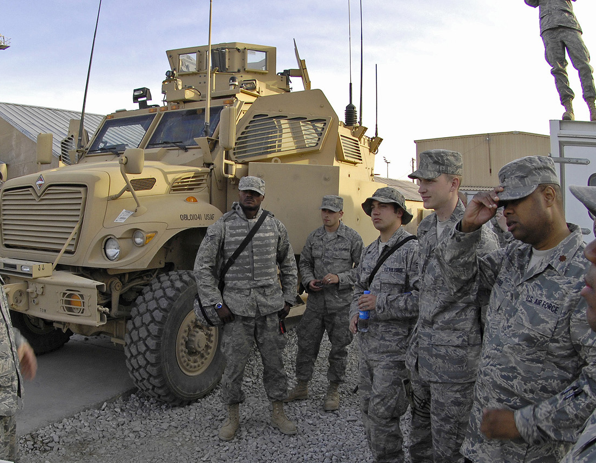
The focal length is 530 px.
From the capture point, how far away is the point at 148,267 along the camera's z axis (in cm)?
452

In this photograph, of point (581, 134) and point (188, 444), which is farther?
point (581, 134)

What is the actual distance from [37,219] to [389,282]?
10.7 ft

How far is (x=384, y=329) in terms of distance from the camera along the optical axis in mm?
2994

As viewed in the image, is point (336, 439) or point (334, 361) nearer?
point (336, 439)

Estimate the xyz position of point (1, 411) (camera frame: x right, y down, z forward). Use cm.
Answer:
(-112, 68, 195)

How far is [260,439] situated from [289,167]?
8.21 feet

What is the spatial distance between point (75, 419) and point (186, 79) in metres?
4.55

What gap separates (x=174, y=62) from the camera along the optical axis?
7.26 meters

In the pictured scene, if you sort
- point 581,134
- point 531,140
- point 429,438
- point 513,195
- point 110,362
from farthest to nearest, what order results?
1. point 531,140
2. point 110,362
3. point 581,134
4. point 429,438
5. point 513,195

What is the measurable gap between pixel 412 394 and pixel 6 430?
1873 mm

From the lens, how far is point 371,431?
9.54 feet

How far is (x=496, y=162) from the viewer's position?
7.93 meters

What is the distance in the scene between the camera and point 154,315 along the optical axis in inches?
161

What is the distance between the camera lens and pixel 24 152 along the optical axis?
20.0 meters

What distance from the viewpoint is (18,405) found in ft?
6.77

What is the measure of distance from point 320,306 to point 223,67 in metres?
3.98

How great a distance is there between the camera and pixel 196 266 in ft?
12.4

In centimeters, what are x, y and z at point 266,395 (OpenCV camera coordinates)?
(-25, 133, 428)

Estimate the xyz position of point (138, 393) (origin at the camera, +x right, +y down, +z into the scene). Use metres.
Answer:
(-1.36, 1.37, 4.44)

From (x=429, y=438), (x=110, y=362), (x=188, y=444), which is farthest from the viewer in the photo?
(x=110, y=362)

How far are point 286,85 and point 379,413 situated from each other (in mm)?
5302

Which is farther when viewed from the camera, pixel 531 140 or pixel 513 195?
pixel 531 140
